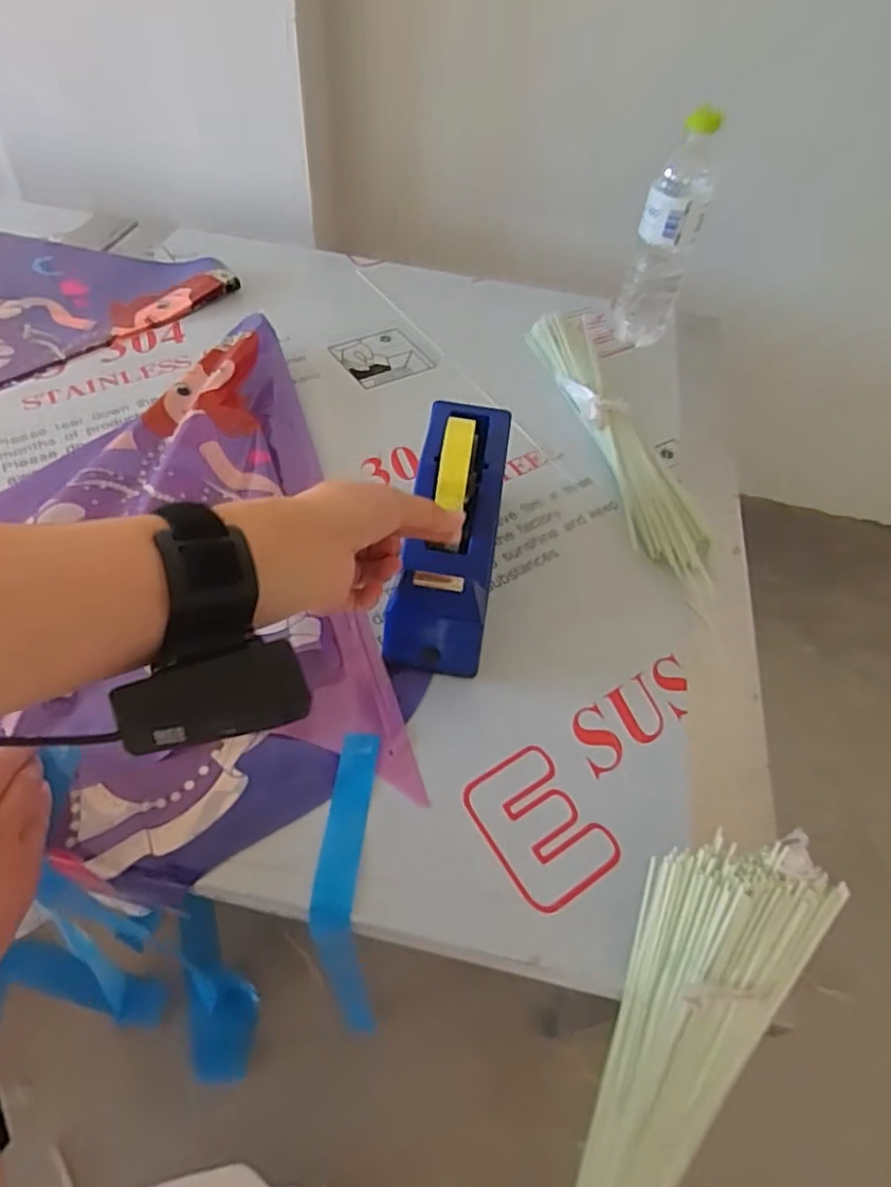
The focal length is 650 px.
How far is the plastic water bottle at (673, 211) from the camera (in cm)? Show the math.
Endpoints: (708, 105), (629, 347)
Physical size ≈ 27.7 cm
Apparent size = √((708 - 629)² + (347 - 105)²) = 255 px
Distance from the camera = focal length · physical size / apparent size = 650 · 27.7 / 255 = 70.6 cm
